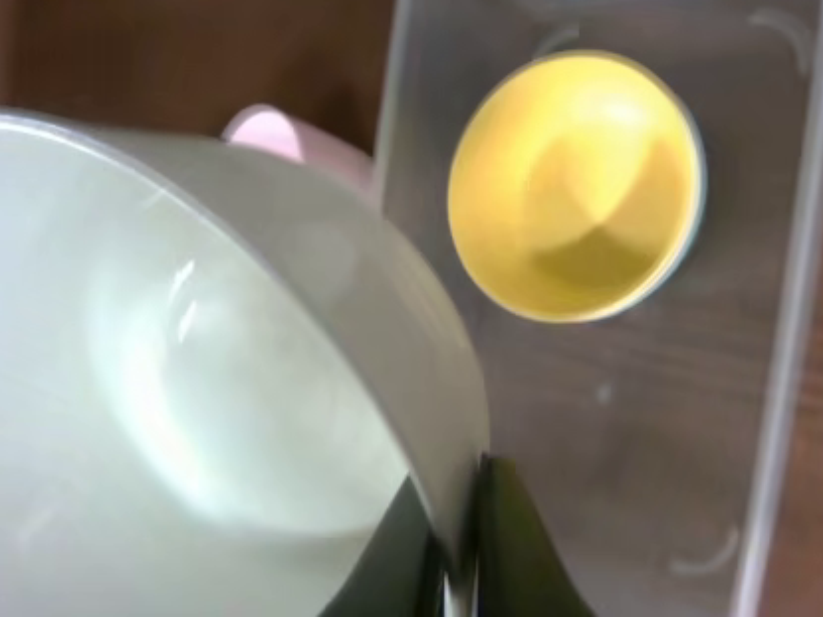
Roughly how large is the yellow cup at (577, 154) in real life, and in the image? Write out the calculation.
True size: about 12.3 cm
Opposite edges: (577, 52), (577, 320)
Apparent size = 320 - 52 = 268 px
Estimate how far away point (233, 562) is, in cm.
14.2
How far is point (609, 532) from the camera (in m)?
0.341
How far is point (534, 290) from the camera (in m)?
0.319
